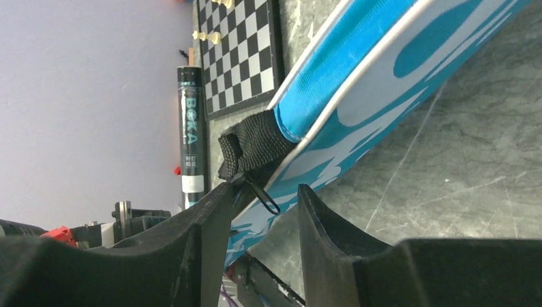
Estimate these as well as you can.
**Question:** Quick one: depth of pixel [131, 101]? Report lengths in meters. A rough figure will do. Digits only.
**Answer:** 0.81

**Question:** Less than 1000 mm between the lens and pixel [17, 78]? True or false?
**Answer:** True.

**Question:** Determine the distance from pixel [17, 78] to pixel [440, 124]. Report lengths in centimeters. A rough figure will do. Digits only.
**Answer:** 85

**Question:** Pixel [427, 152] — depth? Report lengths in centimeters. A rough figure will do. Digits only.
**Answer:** 30

